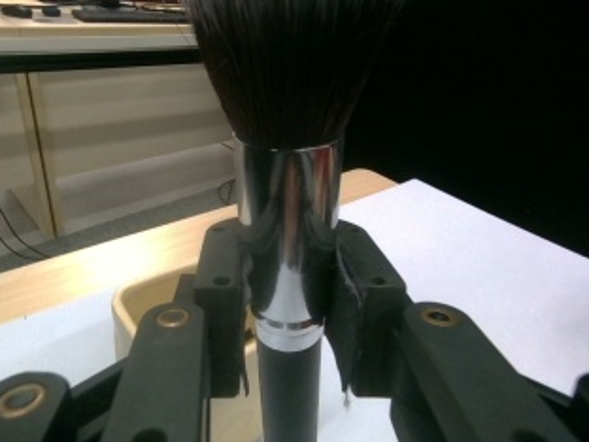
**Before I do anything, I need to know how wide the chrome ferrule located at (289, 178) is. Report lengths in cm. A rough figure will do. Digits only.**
2

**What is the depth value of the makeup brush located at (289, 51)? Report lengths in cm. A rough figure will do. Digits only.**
6

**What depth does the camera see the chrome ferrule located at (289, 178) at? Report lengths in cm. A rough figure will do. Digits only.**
7

